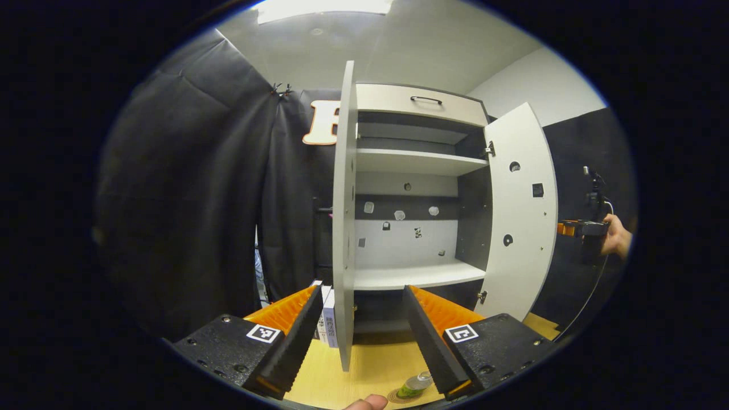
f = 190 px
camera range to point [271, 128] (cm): 75.2
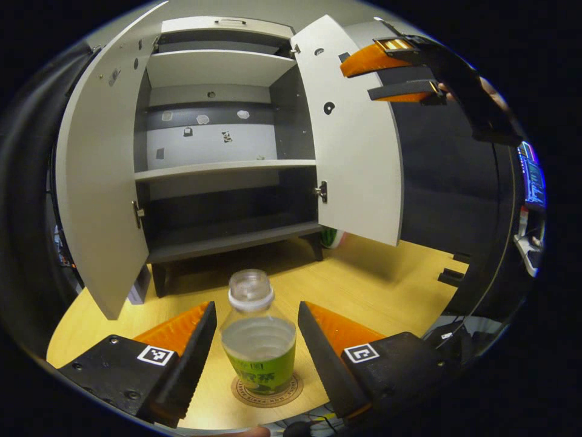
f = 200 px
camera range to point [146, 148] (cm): 45.4
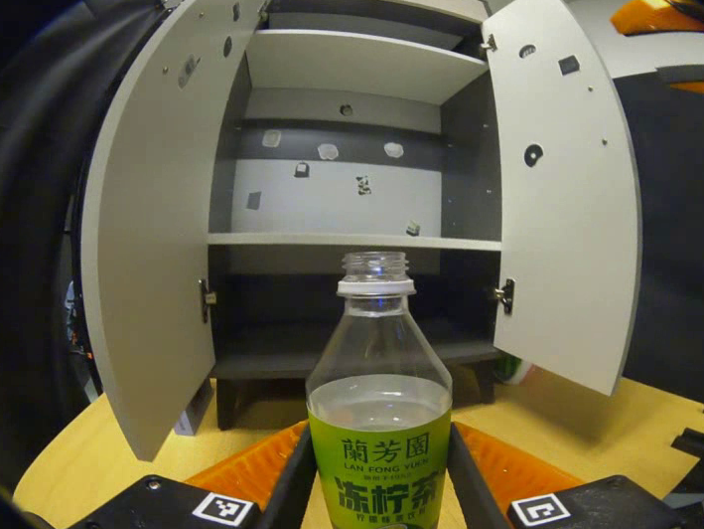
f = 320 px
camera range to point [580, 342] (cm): 29.7
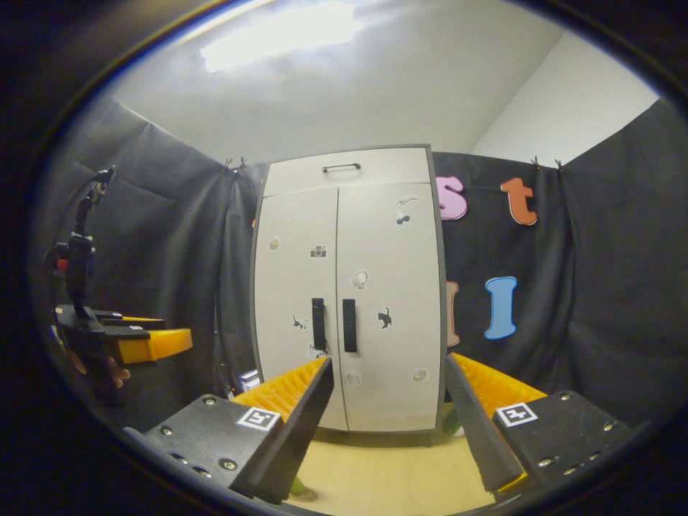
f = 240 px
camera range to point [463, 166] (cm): 92.7
